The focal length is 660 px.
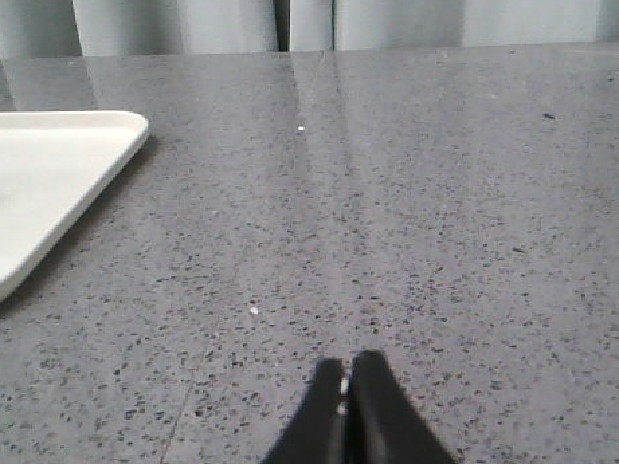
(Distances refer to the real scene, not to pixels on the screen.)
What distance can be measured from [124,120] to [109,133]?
0.013 m

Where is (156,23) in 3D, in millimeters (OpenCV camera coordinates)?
(-149, -204, 655)

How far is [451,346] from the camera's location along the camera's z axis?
0.233 m

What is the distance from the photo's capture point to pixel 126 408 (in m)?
0.220

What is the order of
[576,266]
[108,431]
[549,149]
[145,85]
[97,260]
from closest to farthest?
[108,431], [576,266], [97,260], [549,149], [145,85]

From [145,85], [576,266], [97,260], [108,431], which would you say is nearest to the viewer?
[108,431]

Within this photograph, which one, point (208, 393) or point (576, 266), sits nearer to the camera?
point (208, 393)

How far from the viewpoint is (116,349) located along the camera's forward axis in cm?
24.8

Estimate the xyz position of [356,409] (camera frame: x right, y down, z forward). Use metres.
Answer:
(0.007, 0.025, 0.092)

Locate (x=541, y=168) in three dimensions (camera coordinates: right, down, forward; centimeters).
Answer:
(12.7, -3.5, 35.7)

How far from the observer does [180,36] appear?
0.652 metres

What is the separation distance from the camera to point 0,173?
39.5 centimetres

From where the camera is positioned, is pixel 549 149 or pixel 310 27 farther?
pixel 310 27

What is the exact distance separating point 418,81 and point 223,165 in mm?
196

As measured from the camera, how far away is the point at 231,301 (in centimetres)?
26.9

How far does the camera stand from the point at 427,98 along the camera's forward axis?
0.474m

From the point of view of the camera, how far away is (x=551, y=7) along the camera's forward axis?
58.0 centimetres

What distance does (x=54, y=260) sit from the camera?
30.7 centimetres

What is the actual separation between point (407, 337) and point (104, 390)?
106mm

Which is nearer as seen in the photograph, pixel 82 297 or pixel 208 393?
pixel 208 393

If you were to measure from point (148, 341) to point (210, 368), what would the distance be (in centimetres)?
3.1

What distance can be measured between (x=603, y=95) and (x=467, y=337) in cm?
29.3

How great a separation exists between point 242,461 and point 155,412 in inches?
1.50
